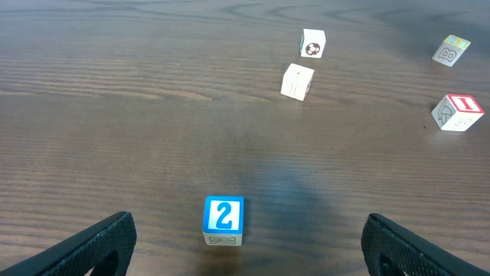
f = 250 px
1. If the cube located at column 448, row 54 slid into the block located at column 223, row 206, which way would the block located at column 223, row 206 get knocked from the camera's view, left or right?
left
2. If I flick the cube located at column 448, row 54 sideways toward whichever left-or-right border of the image is farthest, does it go left or right?
left
